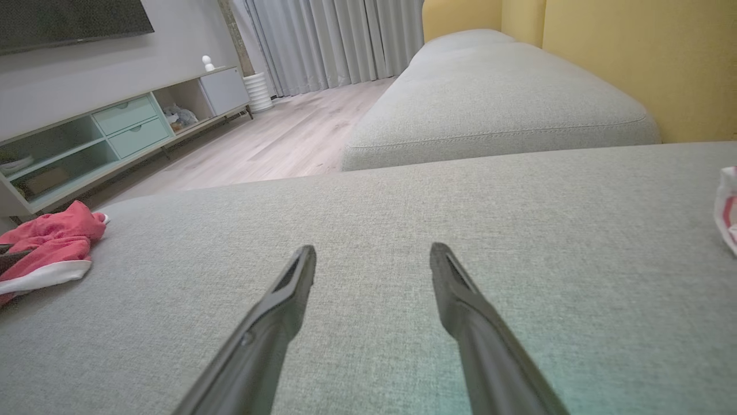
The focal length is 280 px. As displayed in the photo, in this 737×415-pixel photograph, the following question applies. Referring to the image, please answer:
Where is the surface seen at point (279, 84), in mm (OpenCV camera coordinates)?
(-1140, -1860, 3581)

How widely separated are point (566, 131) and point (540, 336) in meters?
0.441

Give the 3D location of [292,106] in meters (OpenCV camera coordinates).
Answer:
(-0.800, -1.303, 2.959)

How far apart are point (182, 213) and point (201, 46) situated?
10.367 feet

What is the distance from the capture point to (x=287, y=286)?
0.289 feet

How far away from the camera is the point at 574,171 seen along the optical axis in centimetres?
24.7

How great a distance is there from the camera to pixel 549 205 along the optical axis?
209 mm

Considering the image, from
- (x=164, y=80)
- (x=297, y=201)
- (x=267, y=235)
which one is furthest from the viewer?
(x=164, y=80)

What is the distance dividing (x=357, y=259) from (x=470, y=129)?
399 mm

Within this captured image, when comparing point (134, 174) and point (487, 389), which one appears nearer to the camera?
point (487, 389)

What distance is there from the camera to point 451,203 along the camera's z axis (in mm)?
233

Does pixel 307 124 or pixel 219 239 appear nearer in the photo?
pixel 219 239

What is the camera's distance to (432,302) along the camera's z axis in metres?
0.156

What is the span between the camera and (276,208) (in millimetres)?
295

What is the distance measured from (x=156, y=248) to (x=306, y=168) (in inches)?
47.77

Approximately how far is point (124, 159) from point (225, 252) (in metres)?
2.107

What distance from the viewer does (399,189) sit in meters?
0.276

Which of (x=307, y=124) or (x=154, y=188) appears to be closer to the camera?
(x=154, y=188)

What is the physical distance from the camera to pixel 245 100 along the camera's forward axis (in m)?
2.695

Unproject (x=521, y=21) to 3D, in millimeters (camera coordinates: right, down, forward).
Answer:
(775, -1066, 1403)

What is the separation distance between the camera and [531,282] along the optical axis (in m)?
0.155

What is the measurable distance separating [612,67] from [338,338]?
2.717ft

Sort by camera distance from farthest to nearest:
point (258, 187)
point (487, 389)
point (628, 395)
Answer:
point (258, 187) → point (628, 395) → point (487, 389)
